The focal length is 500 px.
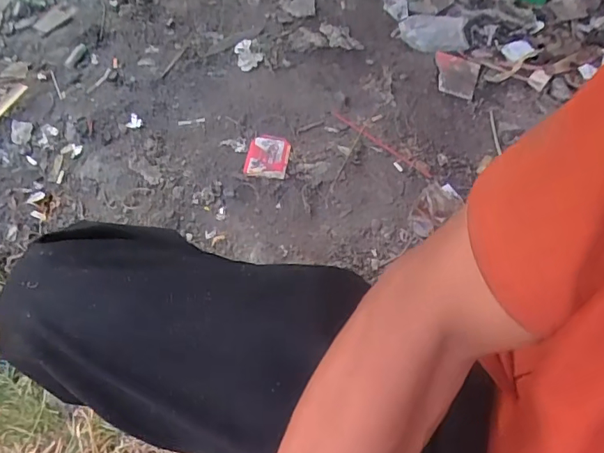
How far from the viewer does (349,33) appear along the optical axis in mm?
1158

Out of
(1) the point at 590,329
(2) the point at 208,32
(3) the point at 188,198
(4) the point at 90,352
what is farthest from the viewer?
(2) the point at 208,32

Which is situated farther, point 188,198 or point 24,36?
point 24,36

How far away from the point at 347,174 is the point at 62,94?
652 millimetres

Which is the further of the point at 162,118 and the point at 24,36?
the point at 24,36

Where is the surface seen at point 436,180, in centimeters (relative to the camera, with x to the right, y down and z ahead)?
(24.9, -8.6, 93.4)

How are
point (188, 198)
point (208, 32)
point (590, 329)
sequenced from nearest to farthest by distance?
point (590, 329) → point (188, 198) → point (208, 32)

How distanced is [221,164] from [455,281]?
0.73 metres

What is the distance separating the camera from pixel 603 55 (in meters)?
1.15

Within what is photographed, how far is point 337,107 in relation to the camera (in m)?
1.02

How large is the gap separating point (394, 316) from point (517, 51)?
109.8 cm

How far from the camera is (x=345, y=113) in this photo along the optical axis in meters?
1.02

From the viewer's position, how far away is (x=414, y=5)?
3.982 feet

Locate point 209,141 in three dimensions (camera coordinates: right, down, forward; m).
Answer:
(-0.178, -0.164, 0.942)

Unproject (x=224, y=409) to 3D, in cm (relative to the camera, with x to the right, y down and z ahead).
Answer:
(-5.6, 13.1, 35.3)

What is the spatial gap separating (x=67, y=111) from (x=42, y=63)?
0.21 meters

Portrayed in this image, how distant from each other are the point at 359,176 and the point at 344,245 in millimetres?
152

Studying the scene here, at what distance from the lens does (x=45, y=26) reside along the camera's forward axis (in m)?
1.23

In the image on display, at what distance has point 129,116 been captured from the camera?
3.286ft

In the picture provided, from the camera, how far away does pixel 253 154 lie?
0.93 m

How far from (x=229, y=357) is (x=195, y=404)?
0.146 ft

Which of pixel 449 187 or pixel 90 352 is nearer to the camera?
pixel 90 352

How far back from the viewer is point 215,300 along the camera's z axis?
34.2 centimetres
